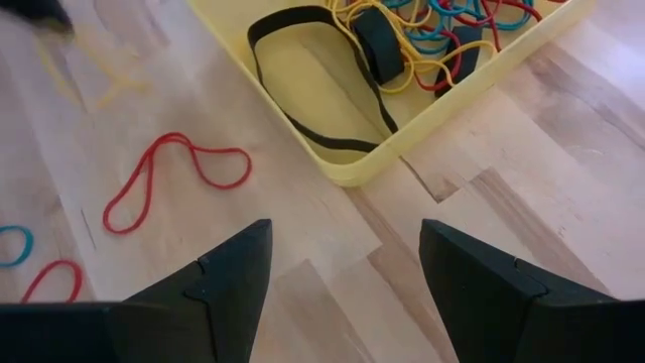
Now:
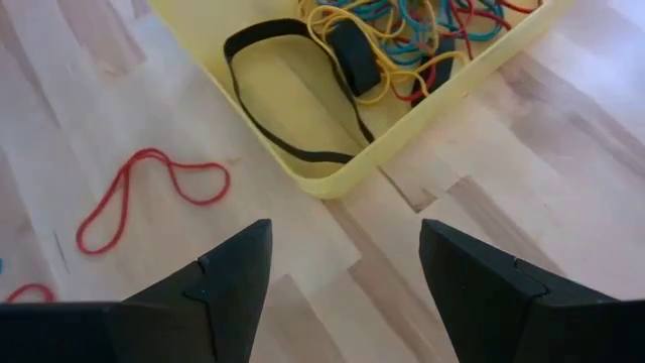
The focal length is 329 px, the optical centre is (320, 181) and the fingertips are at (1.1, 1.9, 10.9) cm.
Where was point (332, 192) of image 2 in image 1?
[353, 179]
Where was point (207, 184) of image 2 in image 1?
[230, 169]
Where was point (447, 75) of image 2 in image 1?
[473, 65]
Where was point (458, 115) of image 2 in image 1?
[482, 106]
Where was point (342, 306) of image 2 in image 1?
[361, 292]
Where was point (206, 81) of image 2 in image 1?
[230, 67]
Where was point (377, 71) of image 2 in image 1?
[401, 59]
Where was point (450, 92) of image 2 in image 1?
[475, 83]
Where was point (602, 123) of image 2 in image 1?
[632, 117]
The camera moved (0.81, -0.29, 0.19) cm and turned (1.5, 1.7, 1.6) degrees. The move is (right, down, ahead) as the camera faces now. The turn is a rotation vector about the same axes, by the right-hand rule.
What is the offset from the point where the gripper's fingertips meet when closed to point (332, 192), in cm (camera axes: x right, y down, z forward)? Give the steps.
In image 1: (353, 179)
Lens distortion: small, but the shift is too small to rely on once the turn is undone
Depth by eye ≈ 19.4 cm
Right of the camera = (x − centre x) × depth / focal length = (332 − 320) × 19.4 / 329 = 0.7 cm
Down from the camera = (y − centre y) × depth / focal length = (192 − 181) × 19.4 / 329 = 0.6 cm
Offset = (right, down, depth) − fingertips = (0.7, 0.6, 19.4) − (1.1, 1.9, 10.9) = (-0.4, -1.3, 8.5) cm
Between the fingers? no
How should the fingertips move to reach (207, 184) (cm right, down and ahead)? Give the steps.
In image 1: (230, 169)
Lens distortion: small
Without the rotation = (230, 169) rotated by (-1.5, -1.7, -1.6) degrees = (219, 180)
Shift in x = 219 − 207 = 12 px
Pixels from centre = 219 − 320 = -101 px
Depth = (focal length × move right − pixels from centre × move ahead) / shift = (329 × 0.81 − (-101) × 0.19) / 12 = (266.49 − (-19.19)) / 12 = 285.68 / 12 = 23.8 cm
Right of the camera = (x − centre x) × depth / focal length = (207 − 320) × 23.8 / 329 = -8.2 cm
Down from the camera = (y − centre y) × depth / focal length = (184 − 181) × 23.8 / 329 = 0.2 cm
Offset = (right, down, depth) − fingertips = (-8.2, 0.2, 23.8) − (1.1, 1.9, 10.9) = (-9.3, -1.7, 12.9) cm
Between the fingers? no
